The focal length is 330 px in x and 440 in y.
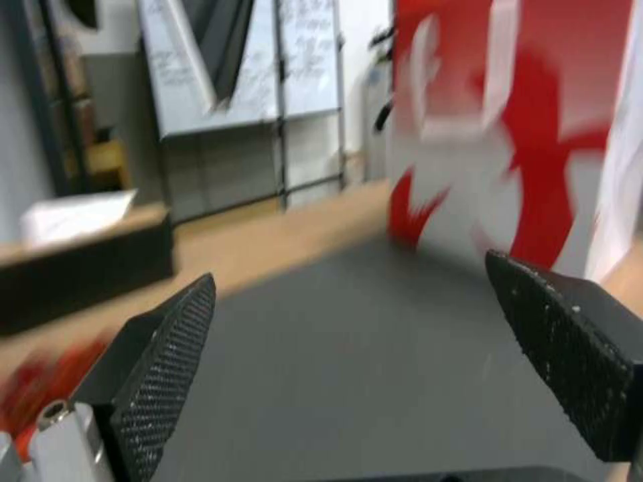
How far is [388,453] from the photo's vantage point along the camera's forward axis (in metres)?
0.24

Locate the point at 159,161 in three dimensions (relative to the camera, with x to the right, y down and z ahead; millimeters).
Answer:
(-1170, -465, 2367)

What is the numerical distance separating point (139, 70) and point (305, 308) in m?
2.35

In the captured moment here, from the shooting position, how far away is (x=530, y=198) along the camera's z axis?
0.36m

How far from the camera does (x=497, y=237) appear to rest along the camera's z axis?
403 mm

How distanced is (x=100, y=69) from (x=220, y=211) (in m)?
1.07

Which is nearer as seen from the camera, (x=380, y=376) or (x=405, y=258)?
(x=380, y=376)

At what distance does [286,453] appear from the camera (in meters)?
0.25

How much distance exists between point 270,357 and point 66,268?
0.29 meters

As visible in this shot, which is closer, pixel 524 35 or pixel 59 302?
pixel 524 35

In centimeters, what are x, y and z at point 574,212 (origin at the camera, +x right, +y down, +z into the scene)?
(26.6, -2.6, 33.5)

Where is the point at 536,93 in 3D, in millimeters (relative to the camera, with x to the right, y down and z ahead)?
(226, -119, 334)

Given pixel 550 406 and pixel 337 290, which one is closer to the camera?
pixel 550 406

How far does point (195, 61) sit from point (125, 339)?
0.81 metres

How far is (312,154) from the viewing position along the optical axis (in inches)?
118.30

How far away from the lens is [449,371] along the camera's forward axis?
0.986 feet

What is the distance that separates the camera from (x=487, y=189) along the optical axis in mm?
398

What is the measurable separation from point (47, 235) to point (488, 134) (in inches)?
22.34

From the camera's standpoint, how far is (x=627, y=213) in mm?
399

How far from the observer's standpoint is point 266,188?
2863mm

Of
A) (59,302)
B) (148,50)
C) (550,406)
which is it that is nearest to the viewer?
(550,406)

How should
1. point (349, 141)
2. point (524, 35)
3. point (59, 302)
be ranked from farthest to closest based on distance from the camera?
point (349, 141) > point (59, 302) > point (524, 35)

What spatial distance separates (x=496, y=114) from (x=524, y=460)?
27.1 centimetres
